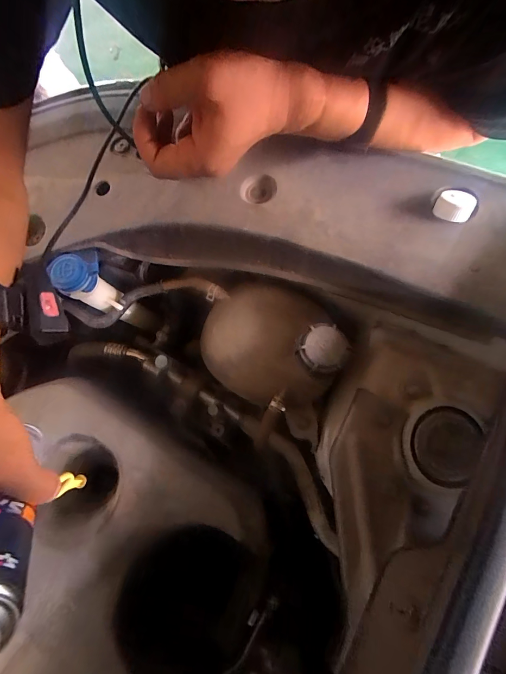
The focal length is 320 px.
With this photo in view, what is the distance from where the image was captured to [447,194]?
0.315 metres

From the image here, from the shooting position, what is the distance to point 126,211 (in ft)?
1.226

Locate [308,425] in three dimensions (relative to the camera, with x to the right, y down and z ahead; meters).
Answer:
(0.067, 0.107, 0.385)

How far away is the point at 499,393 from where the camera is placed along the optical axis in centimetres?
32.2

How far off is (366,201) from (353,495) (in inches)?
12.06

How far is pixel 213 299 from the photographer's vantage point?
408mm

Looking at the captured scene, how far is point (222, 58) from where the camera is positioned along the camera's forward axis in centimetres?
22.0

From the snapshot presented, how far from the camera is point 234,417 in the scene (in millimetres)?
453

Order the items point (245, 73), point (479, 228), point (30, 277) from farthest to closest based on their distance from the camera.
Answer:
point (479, 228) → point (30, 277) → point (245, 73)

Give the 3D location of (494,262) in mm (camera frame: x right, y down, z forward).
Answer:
(230, -70, 303)

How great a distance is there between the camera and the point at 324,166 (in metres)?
0.358

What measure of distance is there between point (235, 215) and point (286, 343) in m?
0.154

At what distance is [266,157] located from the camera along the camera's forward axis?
0.364m

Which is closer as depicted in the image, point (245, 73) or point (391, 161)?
point (245, 73)

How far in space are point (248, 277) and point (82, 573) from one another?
0.373 metres

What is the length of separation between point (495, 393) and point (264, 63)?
0.365m

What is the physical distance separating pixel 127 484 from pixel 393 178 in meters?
0.432

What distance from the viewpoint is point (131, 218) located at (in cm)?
37.0

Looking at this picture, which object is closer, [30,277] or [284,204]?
[30,277]

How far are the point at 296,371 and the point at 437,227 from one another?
0.207m

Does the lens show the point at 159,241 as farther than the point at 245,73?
Yes

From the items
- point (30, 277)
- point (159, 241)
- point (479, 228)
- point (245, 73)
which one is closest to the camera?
point (245, 73)

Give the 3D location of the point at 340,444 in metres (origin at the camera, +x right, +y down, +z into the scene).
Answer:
(0.094, 0.115, 0.341)
